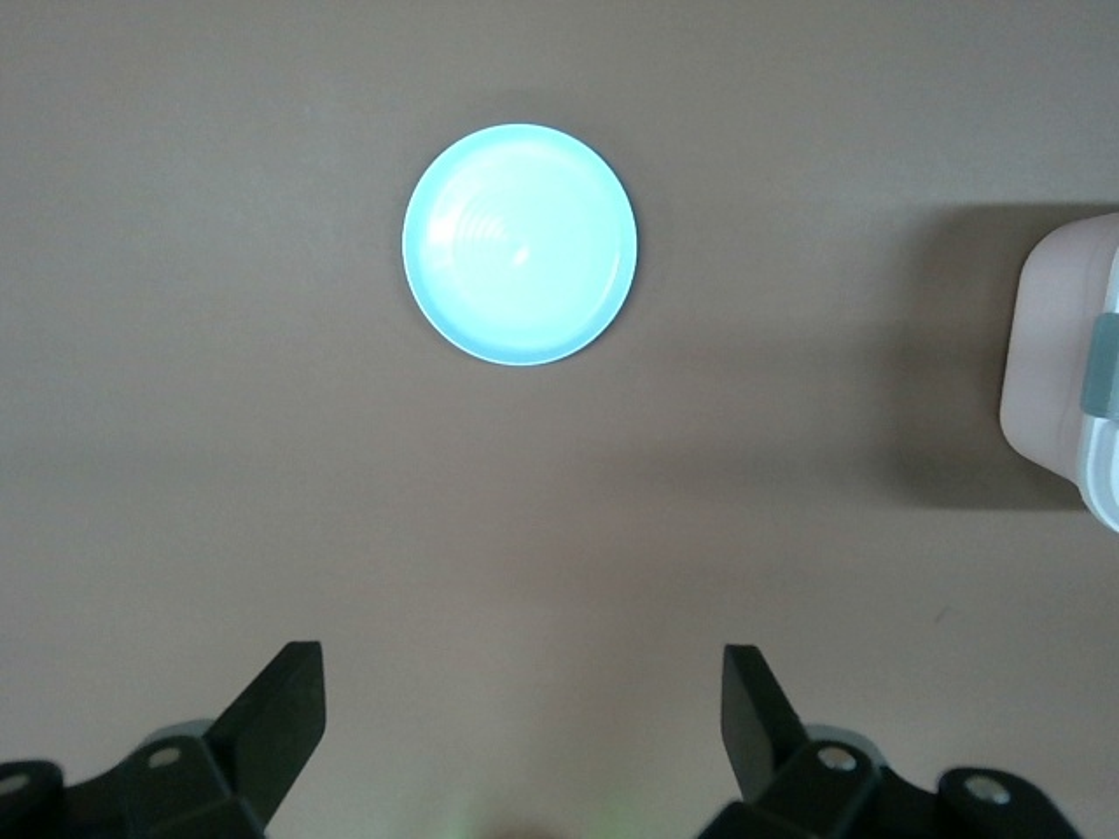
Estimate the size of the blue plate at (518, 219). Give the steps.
Actual size ≈ 18.5 cm
Edges: (519, 124), (519, 364)
Size in pixels = 364 - 124 = 240 px
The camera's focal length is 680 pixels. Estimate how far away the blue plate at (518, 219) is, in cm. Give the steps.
Distance = focal length * actual size / size in pixels = 680 * 18.5 / 240 = 52.4 cm
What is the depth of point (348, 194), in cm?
54.6
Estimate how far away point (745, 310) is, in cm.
56.0
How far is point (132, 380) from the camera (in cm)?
58.1
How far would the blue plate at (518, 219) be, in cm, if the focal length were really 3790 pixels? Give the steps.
Distance = focal length * actual size / size in pixels = 3790 * 18.5 / 240 = 292.1 cm
